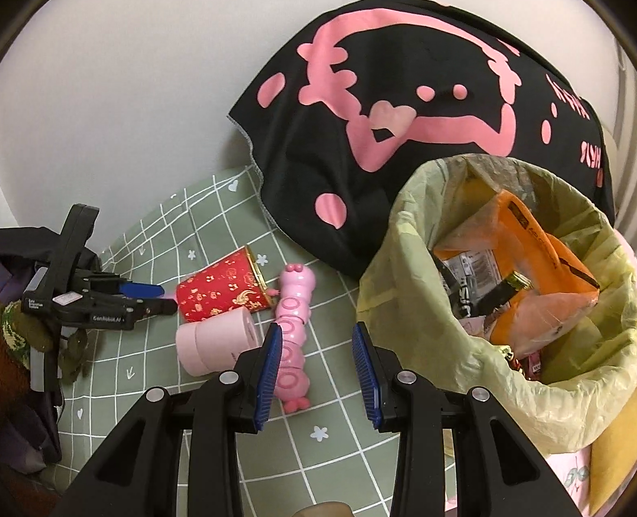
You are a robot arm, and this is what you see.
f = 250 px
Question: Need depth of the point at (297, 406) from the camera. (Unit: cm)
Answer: It's 17 cm away.

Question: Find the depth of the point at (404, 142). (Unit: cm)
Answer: About 25 cm.

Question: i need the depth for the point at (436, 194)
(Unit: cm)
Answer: The depth is 19 cm.

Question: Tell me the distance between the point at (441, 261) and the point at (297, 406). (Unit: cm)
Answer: Around 19 cm.

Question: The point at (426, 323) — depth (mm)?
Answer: The depth is 117 mm.

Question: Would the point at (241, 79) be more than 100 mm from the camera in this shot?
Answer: Yes.

